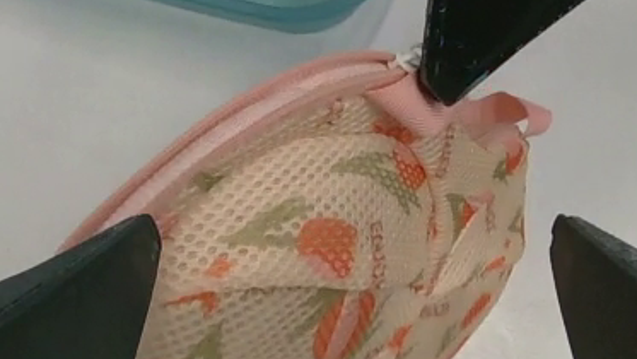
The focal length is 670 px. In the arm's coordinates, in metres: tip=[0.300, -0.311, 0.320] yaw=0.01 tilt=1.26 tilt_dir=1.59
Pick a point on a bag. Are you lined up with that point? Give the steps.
Bag: pixel (338, 214)
Spot straight below the gripper: (354, 264)
Error right in the picture ≈ -0.004 m
Error up in the picture ≈ 0.012 m
Picture right, in the arm's axes = (cos(yaw), sin(yaw)) = (cos(0.01), sin(0.01)) = (1.000, 0.010)
Picture up, in the arm's axes = (-sin(yaw), cos(yaw)) = (-0.010, 1.000)
Move = error right × picture right + error up × picture up = -0.004 × (1.000, 0.010) + 0.012 × (-0.010, 1.000) = (-0.004, 0.012) m
Target = tip + move = (0.300, -0.311) + (-0.004, 0.012) = (0.296, -0.299) m
Length of the move = √((-0.004)² + 0.012²) = 0.013 m
Lined up (within 0.02 m)? 0.013 < 0.02, so yes
